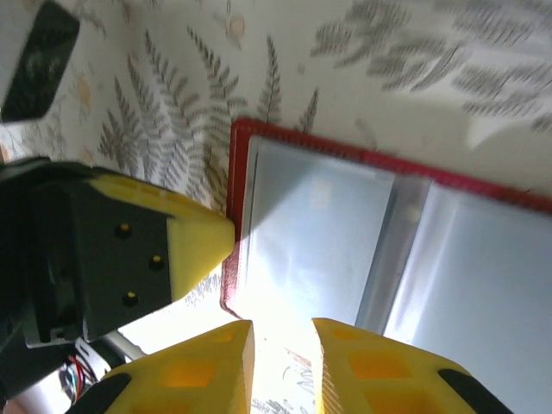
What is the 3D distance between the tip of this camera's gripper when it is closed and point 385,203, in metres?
0.056

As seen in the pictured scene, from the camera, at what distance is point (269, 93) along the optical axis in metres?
0.135

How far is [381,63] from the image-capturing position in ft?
0.357

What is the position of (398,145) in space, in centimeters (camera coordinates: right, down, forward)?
(4.1, -2.1, 11.4)

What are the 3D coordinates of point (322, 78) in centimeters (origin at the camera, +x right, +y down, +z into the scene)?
(1.6, -4.6, 12.1)

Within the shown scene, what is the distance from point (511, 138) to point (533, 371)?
0.072m

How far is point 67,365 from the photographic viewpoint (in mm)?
352

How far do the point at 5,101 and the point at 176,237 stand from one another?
70mm

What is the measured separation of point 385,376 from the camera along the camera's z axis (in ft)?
0.236

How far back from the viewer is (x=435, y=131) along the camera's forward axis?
0.348ft

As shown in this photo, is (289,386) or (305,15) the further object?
(289,386)

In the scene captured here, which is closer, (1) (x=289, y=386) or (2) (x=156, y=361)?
(2) (x=156, y=361)

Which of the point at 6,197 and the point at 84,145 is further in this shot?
the point at 84,145

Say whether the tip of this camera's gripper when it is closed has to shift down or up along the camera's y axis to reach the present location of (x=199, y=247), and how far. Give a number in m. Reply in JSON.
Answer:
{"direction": "up", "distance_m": 0.019}

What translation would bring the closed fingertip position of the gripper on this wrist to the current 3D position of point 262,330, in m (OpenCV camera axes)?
(-0.010, 0.031, 0.088)

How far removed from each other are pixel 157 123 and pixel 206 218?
0.221 ft

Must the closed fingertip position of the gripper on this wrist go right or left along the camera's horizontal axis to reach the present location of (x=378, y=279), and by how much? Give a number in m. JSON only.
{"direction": "right", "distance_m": 0.036}

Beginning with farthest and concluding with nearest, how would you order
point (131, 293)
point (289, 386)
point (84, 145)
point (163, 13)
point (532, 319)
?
point (84, 145) → point (289, 386) → point (163, 13) → point (131, 293) → point (532, 319)

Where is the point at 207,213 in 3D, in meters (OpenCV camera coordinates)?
(-0.032, 0.003, 0.153)

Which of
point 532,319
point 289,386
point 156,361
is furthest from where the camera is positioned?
point 289,386

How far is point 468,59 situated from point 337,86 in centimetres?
4.1

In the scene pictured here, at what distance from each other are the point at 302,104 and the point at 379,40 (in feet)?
0.114

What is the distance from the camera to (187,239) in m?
0.131

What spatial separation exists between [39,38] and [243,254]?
11.6 cm

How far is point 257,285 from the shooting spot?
0.556ft

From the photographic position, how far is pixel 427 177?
0.110m

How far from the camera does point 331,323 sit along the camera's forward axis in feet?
0.283
